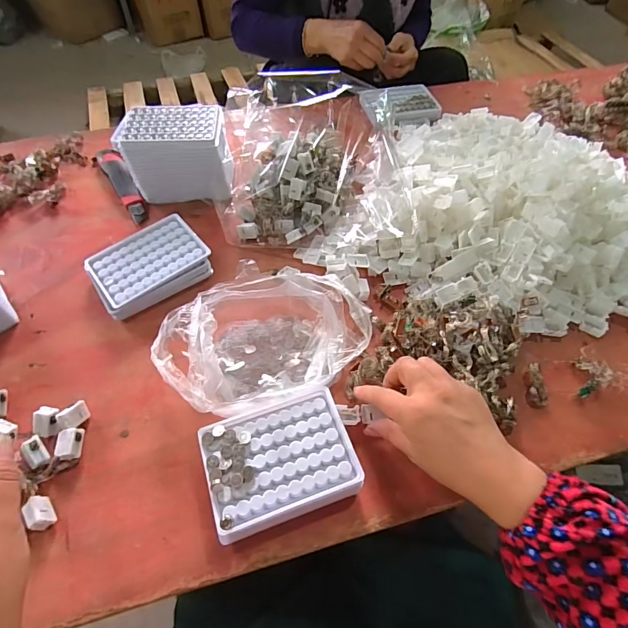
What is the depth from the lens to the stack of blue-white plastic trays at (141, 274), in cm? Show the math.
Edge pixels: (97, 294), (201, 240)
Actual span across the view ≈ 14.9 cm
Apparent span = sqrt((201 - 97)^2 + (294 - 240)^2) = 117 px
Focal length ≈ 400 px
Distance from the camera = focal length * actual span / apparent span = 400 * 14.9 / 117 = 50.9 cm
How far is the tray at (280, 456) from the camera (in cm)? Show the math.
Edge pixels: (208, 490), (348, 435)
Actual span across the view ≈ 14.0 cm
Apparent span = sqrt((348 - 208)^2 + (490 - 435)^2) = 150 px
Distance from the camera = focal length * actual span / apparent span = 400 * 14.0 / 150 = 37.3 cm
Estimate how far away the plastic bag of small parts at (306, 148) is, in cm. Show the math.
Edge pixels: (293, 75), (293, 246)
Actual span across the view ≈ 22.8 cm
Apparent span = 246 - 75 = 171 px
Distance from the camera = focal length * actual span / apparent span = 400 * 22.8 / 171 = 53.3 cm
